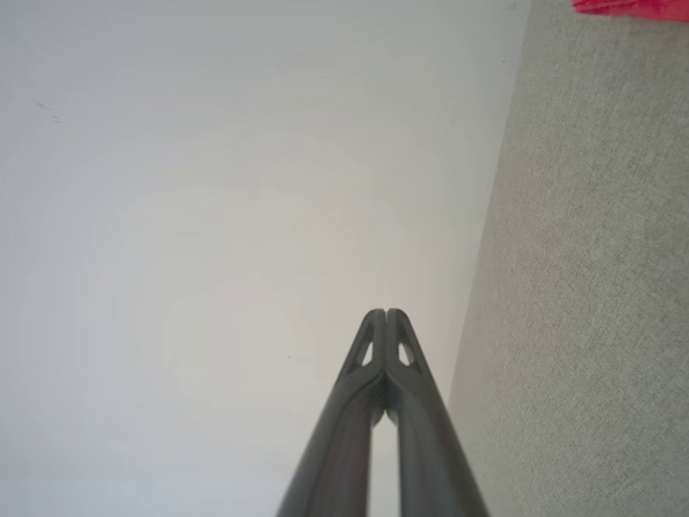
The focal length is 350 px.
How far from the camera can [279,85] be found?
525mm

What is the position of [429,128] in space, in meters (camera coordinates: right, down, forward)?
(0.130, -0.197, 0.543)

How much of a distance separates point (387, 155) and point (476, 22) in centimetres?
21.9

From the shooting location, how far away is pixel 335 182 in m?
0.564

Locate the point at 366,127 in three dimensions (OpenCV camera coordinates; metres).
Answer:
(0.034, -0.195, 0.542)

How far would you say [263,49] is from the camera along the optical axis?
1.678ft

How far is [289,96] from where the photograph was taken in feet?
1.739

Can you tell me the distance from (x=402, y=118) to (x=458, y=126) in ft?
0.298

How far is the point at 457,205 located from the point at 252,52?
371 millimetres

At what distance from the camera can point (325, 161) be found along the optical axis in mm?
556

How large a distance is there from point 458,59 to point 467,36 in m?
0.032

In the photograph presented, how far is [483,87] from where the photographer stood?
528 mm

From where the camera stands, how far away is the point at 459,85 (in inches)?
20.76

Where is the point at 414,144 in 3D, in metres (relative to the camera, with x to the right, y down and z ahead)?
(0.108, -0.175, 0.549)

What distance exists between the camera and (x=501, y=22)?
19.58 inches

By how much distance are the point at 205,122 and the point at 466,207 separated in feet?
1.354

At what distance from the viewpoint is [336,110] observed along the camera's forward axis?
53.8cm
